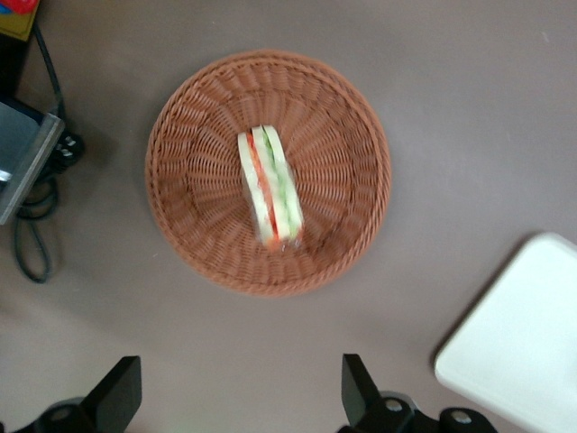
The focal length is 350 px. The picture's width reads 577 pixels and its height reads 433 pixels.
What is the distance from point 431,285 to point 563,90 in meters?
0.298

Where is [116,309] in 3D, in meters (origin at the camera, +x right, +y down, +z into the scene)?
(-0.262, 0.134, 0.524)

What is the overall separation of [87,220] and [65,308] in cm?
14.8

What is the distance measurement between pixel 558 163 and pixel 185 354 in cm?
59.3

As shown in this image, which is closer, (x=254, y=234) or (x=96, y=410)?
(x=96, y=410)

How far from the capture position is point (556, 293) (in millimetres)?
498

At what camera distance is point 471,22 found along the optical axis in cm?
41.8

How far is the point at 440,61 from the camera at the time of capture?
429 mm

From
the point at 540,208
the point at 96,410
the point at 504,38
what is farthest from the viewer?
the point at 540,208

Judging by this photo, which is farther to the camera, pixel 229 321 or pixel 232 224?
pixel 229 321

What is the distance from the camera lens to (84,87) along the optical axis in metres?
0.446

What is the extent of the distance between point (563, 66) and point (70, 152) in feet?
2.030

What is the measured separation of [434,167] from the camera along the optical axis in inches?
18.16

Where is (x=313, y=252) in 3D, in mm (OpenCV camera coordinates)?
(30, 42, 472)

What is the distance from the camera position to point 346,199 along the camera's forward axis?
0.464m

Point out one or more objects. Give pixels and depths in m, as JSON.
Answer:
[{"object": "sandwich", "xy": [270, 187], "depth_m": 0.376}, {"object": "cream tray", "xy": [523, 361], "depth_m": 0.526}, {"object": "round reddish-brown basket", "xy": [198, 234], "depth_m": 0.463}]

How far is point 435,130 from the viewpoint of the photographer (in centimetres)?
44.9

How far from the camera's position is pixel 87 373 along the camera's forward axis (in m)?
0.553
